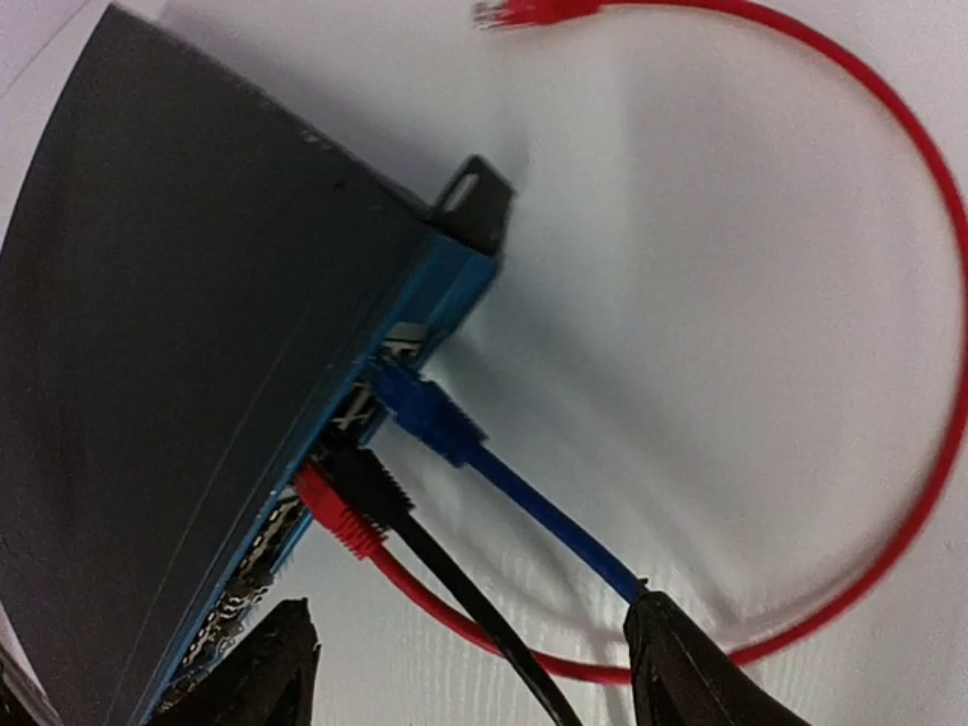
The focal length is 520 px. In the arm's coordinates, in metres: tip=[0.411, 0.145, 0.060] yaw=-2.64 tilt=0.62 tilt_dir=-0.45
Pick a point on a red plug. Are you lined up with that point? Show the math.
Red plug: at (360, 537)
Where the gripper would land, going straight down: (549, 540)
Offset right in the picture ≈ -0.048 m
Offset up in the picture ≈ 0.004 m
Picture right, in the arm's axes = (cos(yaw), sin(yaw)) = (cos(-2.64), sin(-2.64)) = (-0.877, -0.481)
Picture up, in the arm's axes = (-sin(yaw), cos(yaw)) = (0.481, -0.877)
Move = offset right × picture right + offset up × picture up = -0.048 × (-0.877, -0.481) + 0.004 × (0.481, -0.877) = (0.044, 0.020) m
Goal = tip + move = (0.411, 0.145) + (0.044, 0.020) = (0.455, 0.165) m
Distance to move = √(0.044² + 0.020²) = 0.048 m
Lined up (within 0.02 m)? 0.048 ≥ 0.02, so no
